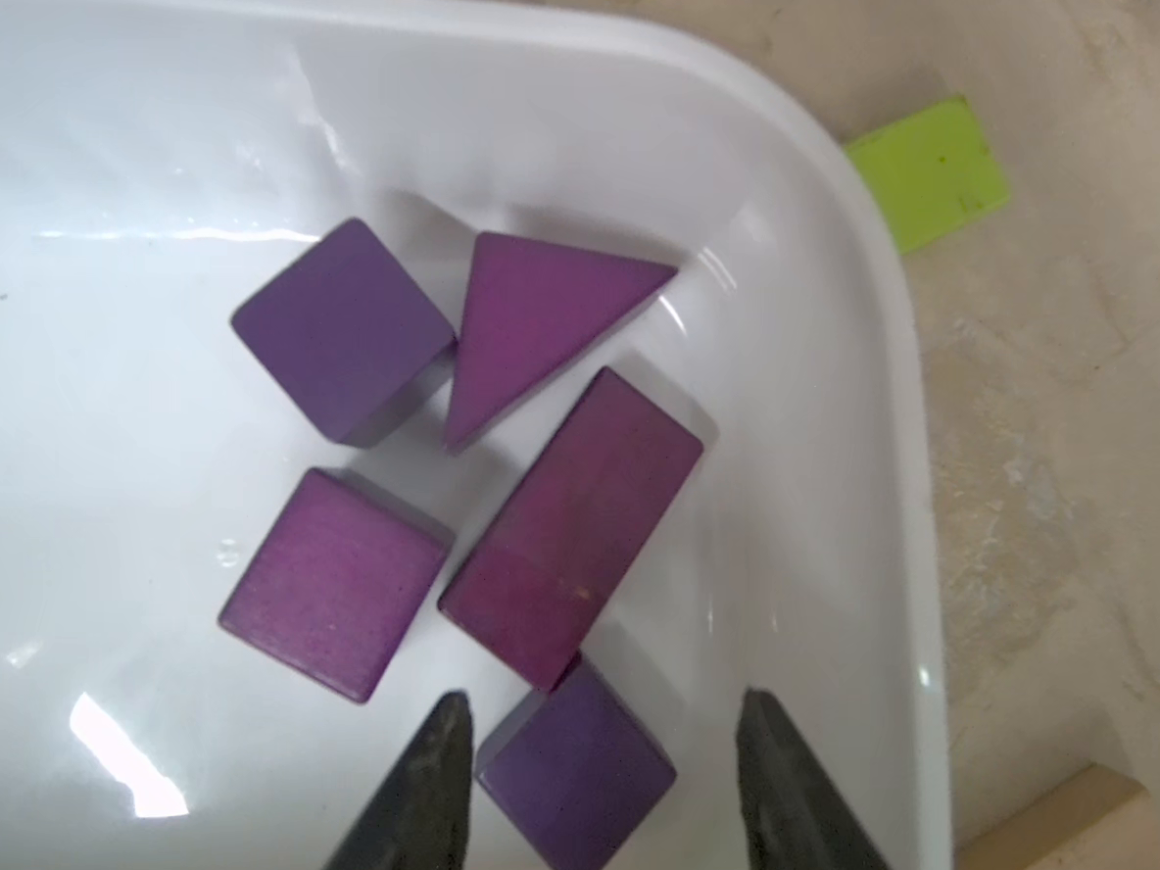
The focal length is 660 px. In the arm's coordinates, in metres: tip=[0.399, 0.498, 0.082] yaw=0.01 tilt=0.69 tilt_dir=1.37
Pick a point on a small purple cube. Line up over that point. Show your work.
Small purple cube: pixel (579, 779)
Spot straight below the gripper: (576, 675)
Error right in the image ≈ 0.002 m
Error up in the image ≈ -0.019 m
Image right, in the arm's axes = (cos(yaw), sin(yaw)) = (cos(0.01), sin(0.01)) = (1.000, 0.010)
Image up, in the arm's axes = (-sin(yaw), cos(yaw)) = (-0.010, 1.000)
Move = error right × image right + error up × image up = 0.002 × (1.000, 0.010) + (-0.019) × (-0.010, 1.000) = (0.002, -0.019) m
Goal = tip + move = (0.399, 0.498) + (0.002, -0.019) = (0.401, 0.479) m
Length of the move = √(0.002² + (-0.019)²) = 0.019 m
Lined up to begin with (within 0.02 m)? 0.019 < 0.02, so yes
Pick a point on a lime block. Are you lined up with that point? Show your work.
Lime block: pixel (925, 176)
Spot straight below the gripper: (576, 675)
Error right in the image ≈ 0.088 m
Error up in the image ≈ 0.110 m
Image right, in the arm's axes = (cos(yaw), sin(yaw)) = (cos(0.01), sin(0.01)) = (1.000, 0.010)
Image up, in the arm's axes = (-sin(yaw), cos(yaw)) = (-0.010, 1.000)
Move = error right × image right + error up × image up = 0.088 × (1.000, 0.010) + 0.110 × (-0.010, 1.000) = (0.087, 0.111) m
Goal = tip + move = (0.399, 0.498) + (0.087, 0.111) = (0.486, 0.609) m
Length of the move = √(0.087² + 0.111²) = 0.141 m
Lined up (within 0.02 m)? 0.141 ≥ 0.02, so no
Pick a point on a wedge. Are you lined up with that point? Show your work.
Wedge: pixel (545, 315)
Spot straight below the gripper: (576, 675)
Error right in the image ≈ -0.009 m
Error up in the image ≈ 0.066 m
Image right, in the arm's axes = (cos(yaw), sin(yaw)) = (cos(0.01), sin(0.01)) = (1.000, 0.010)
Image up, in the arm's axes = (-sin(yaw), cos(yaw)) = (-0.010, 1.000)
Move = error right × image right + error up × image up = -0.009 × (1.000, 0.010) + 0.066 × (-0.010, 1.000) = (-0.010, 0.066) m
Goal = tip + move = (0.399, 0.498) + (-0.010, 0.066) = (0.389, 0.564) m
Length of the move = √((-0.010)² + 0.066²) = 0.067 m
Lined up (within 0.02 m)? 0.067 ≥ 0.02, so no
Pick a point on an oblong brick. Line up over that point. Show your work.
Oblong brick: pixel (573, 519)
Spot straight below the gripper: (576, 675)
Error right in the image ≈ -0.001 m
Error up in the image ≈ 0.029 m
Image right, in the arm's axes = (cos(yaw), sin(yaw)) = (cos(0.01), sin(0.01)) = (1.000, 0.010)
Image up, in the arm's axes = (-sin(yaw), cos(yaw)) = (-0.010, 1.000)
Move = error right × image right + error up × image up = -0.001 × (1.000, 0.010) + 0.029 × (-0.010, 1.000) = (-0.001, 0.029) m
Goal = tip + move = (0.399, 0.498) + (-0.001, 0.029) = (0.398, 0.527) m
Length of the move = √((-0.001)² + 0.029²) = 0.029 m
Lined up to begin with (within 0.02 m)? 0.029 ≥ 0.02, so no
